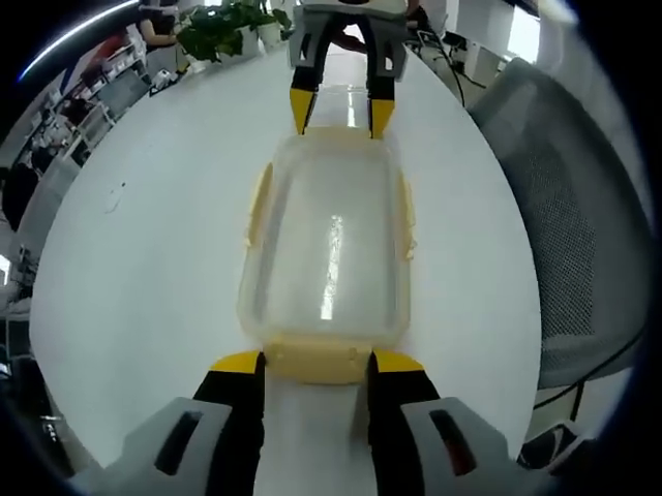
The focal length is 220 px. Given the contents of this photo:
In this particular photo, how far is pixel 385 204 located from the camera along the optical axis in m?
0.172

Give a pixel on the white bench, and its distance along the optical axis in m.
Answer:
(155, 248), 0.192 m

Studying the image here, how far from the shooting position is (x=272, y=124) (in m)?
0.258

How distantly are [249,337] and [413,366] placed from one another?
11.3 cm

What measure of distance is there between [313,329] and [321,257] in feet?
0.166

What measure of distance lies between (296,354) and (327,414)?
64 mm

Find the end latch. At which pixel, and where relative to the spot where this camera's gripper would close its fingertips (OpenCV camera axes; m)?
(316,362), offset (-0.003, 0.010, -0.017)

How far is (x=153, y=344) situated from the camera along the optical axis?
14.8cm

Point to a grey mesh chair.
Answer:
(564, 222)

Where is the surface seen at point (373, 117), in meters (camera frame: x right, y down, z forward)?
(0.042, -0.116, 0.163)

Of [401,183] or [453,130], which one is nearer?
[401,183]

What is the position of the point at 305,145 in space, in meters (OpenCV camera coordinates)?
(-0.020, -0.103, 0.197)

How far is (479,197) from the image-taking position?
0.615ft

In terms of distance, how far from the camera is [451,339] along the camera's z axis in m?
0.138

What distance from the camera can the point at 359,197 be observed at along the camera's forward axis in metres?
0.174

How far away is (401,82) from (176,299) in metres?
0.484

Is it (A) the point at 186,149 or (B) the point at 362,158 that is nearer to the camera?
(B) the point at 362,158

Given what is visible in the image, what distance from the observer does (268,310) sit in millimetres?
145

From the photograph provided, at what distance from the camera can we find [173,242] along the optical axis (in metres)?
0.192

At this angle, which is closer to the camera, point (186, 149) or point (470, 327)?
point (470, 327)
